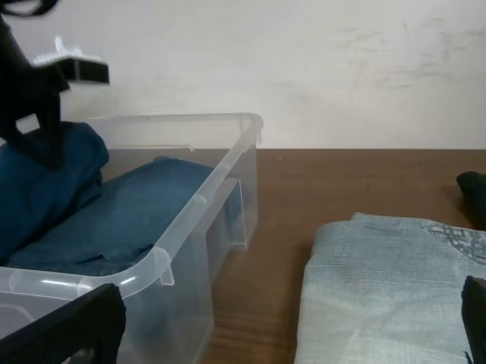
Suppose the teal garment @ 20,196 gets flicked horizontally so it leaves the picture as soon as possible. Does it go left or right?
Left.
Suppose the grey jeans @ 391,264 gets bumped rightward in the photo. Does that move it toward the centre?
No.
